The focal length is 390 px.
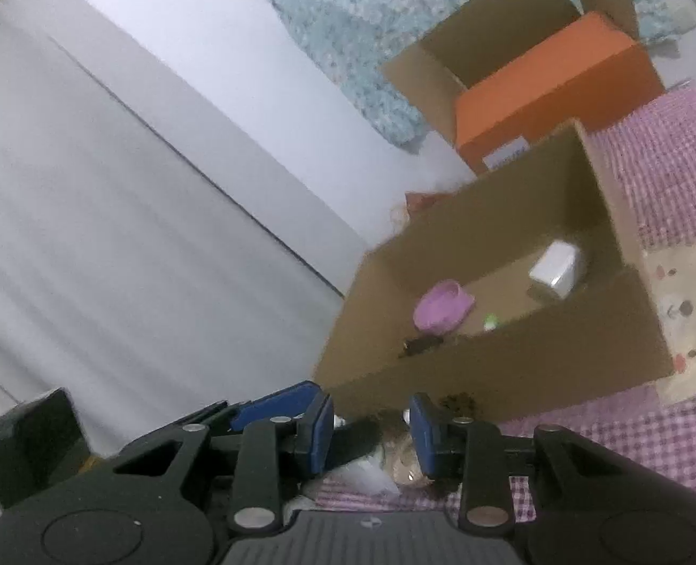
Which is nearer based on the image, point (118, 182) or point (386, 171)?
point (118, 182)

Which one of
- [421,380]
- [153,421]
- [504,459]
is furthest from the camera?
[153,421]

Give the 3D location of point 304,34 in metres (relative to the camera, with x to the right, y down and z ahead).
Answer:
(-0.184, -0.988, 1.364)

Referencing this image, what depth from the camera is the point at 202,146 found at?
1.201 metres

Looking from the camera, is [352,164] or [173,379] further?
[352,164]

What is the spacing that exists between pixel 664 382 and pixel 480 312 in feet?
0.781

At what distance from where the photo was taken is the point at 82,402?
0.899 meters

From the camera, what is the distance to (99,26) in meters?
0.924

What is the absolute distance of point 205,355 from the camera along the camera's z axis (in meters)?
1.210

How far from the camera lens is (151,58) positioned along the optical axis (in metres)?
0.984

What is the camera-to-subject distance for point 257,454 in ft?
0.254

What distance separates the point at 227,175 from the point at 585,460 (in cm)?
133.7

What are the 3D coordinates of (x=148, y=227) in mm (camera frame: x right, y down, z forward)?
(-652, -185, 1181)

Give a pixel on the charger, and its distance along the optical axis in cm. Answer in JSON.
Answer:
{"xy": [553, 266], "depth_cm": 34.1}

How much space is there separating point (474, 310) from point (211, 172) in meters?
1.113

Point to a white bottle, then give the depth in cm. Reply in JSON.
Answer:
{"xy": [370, 478], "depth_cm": 32.6}

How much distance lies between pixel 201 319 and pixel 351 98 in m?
1.013

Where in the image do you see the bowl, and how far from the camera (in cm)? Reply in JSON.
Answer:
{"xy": [440, 309], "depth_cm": 48.4}

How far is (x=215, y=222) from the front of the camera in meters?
1.324

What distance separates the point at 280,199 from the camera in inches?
49.49
